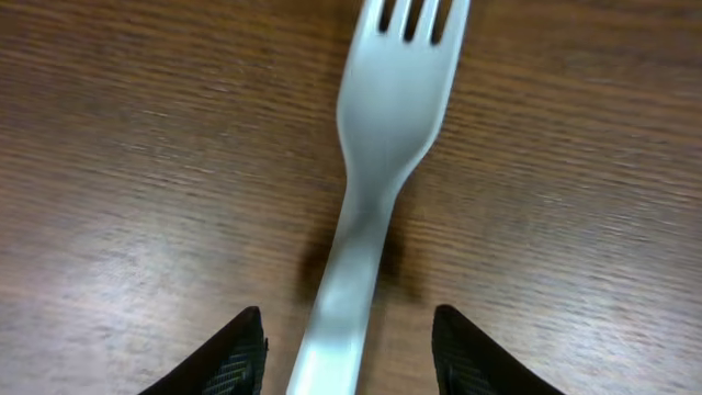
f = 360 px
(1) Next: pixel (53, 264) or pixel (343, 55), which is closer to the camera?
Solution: pixel (343, 55)
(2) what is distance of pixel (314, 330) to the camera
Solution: approximately 9.6 centimeters
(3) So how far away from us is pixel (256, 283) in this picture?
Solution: approximately 10.8 centimeters
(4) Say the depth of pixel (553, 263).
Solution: approximately 9.9 centimeters
